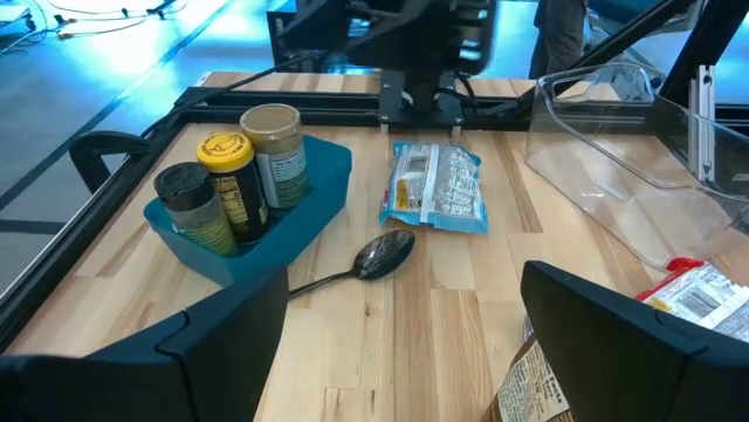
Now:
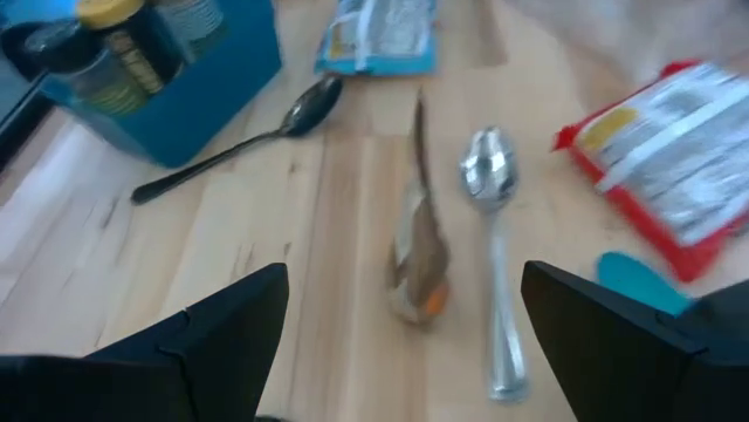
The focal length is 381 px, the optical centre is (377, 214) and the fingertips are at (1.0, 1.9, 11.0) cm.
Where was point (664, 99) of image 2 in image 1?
[685, 295]
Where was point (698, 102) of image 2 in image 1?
[712, 303]
